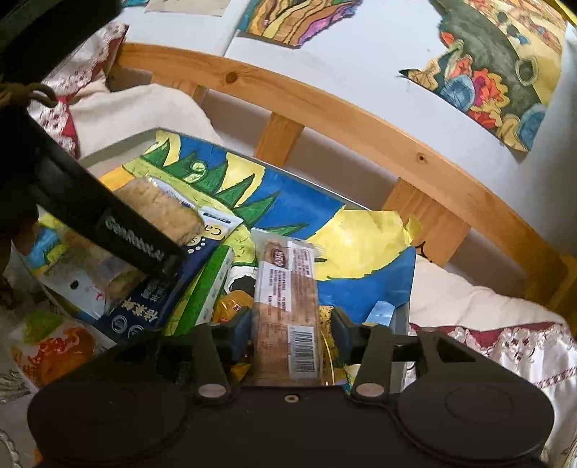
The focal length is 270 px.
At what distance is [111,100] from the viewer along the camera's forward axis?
28.9cm

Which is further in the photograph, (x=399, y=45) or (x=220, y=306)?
(x=399, y=45)

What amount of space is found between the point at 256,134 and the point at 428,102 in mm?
261

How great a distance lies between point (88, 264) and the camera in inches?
6.06

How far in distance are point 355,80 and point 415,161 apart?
6.39 inches

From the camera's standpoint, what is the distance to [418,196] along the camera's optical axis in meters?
0.31

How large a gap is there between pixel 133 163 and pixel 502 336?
466 mm

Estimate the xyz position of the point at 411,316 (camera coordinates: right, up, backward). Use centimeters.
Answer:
(10.7, -6.2, -22.0)

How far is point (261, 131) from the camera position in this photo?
360mm

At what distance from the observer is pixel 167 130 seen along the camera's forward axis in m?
0.32

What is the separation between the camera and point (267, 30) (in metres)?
0.34

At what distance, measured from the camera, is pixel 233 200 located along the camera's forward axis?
287 mm

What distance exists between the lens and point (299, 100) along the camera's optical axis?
31.4 centimetres

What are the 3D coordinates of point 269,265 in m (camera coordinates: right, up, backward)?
(-0.013, -0.011, -0.162)

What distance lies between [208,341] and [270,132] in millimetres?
321

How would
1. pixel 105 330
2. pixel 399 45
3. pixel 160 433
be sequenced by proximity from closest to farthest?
1. pixel 160 433
2. pixel 105 330
3. pixel 399 45

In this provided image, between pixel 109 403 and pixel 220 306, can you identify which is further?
pixel 220 306

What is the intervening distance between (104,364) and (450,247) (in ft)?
1.21

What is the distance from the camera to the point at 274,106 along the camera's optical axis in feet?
1.07

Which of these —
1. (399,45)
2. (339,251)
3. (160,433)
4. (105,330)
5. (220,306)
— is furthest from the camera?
(399,45)

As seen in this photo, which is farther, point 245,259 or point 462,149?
point 462,149

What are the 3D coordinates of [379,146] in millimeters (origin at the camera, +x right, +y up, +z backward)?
(107, 125, -302)

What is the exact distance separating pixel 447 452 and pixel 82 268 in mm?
217
